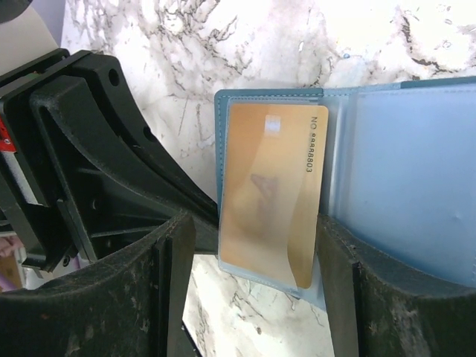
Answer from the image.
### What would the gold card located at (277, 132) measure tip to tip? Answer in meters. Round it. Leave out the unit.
0.08

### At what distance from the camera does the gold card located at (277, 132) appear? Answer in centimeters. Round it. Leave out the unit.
15

